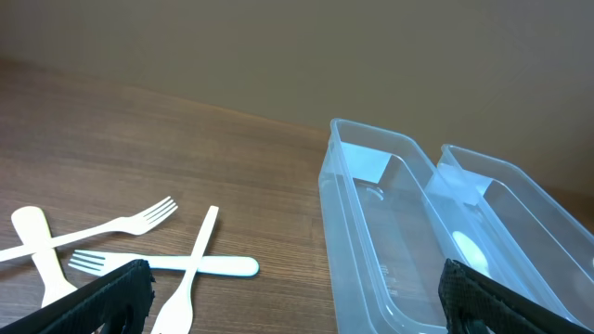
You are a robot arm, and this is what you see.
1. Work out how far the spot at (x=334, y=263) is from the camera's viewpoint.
31.6 cm
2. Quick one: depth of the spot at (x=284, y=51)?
54.0 cm
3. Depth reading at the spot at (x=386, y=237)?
39.9 cm
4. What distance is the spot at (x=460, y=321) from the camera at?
8.4 cm
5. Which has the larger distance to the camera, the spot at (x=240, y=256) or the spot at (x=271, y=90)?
the spot at (x=271, y=90)
